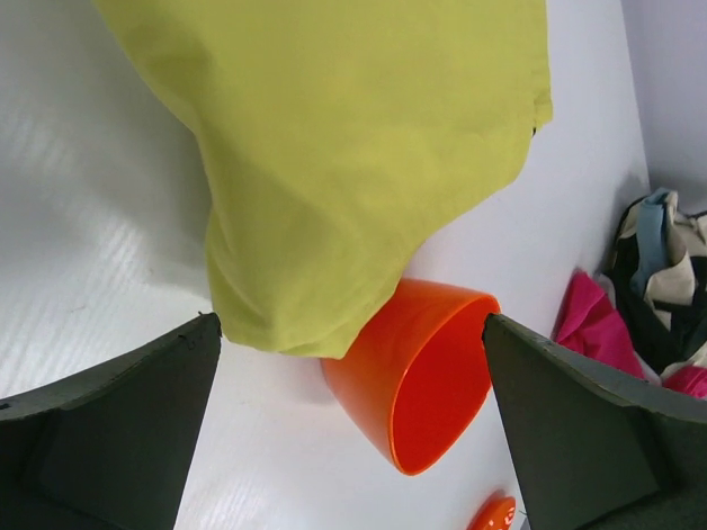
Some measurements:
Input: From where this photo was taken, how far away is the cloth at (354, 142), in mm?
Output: about 181mm
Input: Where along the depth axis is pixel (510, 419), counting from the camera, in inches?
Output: about 4.8in
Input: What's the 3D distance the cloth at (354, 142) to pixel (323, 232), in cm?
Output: about 4.1cm
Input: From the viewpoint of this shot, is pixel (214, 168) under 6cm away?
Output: no
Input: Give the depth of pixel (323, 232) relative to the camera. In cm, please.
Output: about 17.1cm
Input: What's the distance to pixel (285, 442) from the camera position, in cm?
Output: about 28.7cm
